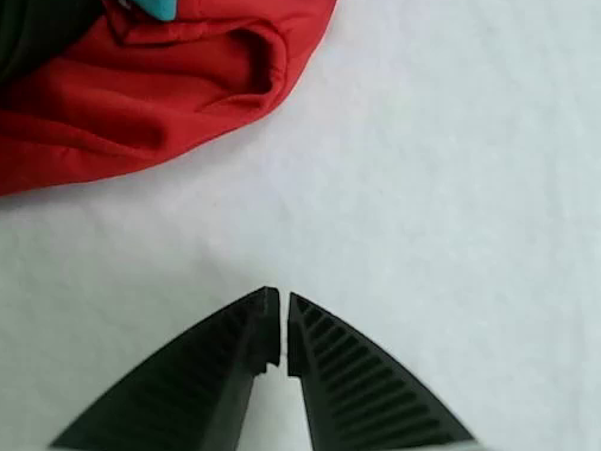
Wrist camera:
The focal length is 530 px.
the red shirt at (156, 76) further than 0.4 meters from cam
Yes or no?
no
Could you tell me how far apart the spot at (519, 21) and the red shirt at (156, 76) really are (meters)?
approximately 0.114 meters
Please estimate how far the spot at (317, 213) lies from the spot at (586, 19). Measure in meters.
approximately 0.106 meters
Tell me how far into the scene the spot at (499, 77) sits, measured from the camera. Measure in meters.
approximately 0.168 meters
